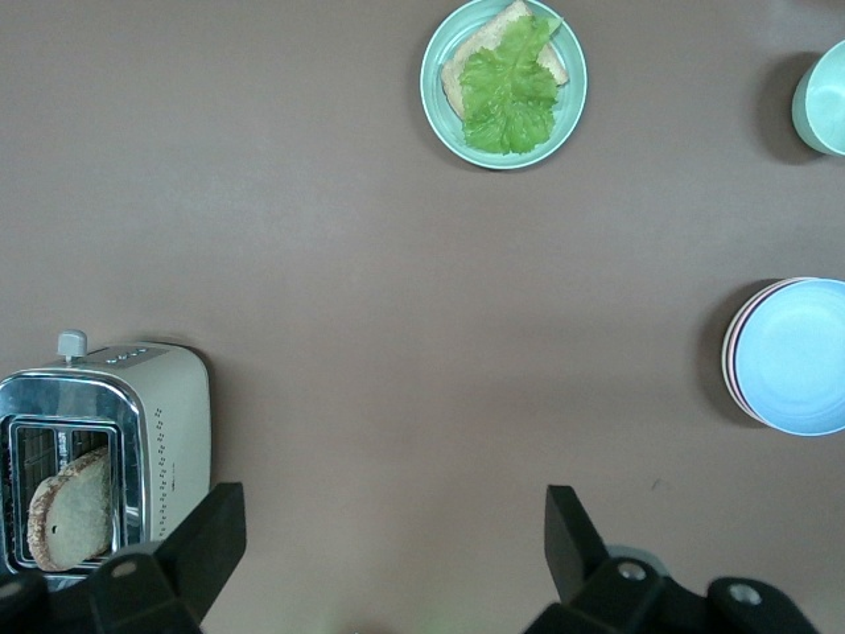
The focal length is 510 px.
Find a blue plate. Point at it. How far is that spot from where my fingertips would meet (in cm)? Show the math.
Where the fingertips would meet: at (394, 516), depth ~ 16.4 cm
Blue plate: at (790, 344), depth ~ 65.7 cm
Ahead = object depth - fingertip depth = 65.7 - 16.4 = 49.3 cm
Right of the fingertips ~ 48.1 cm
Down from the fingertips ~ -3.5 cm
Straight-line distance = sqrt(ahead**2 + right**2 + down**2) = sqrt(49.3**2 + 48.1**2 + (-3.5)**2) = 69.0 cm
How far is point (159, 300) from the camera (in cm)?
65.6
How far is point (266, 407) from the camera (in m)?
0.677
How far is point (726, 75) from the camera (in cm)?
63.3
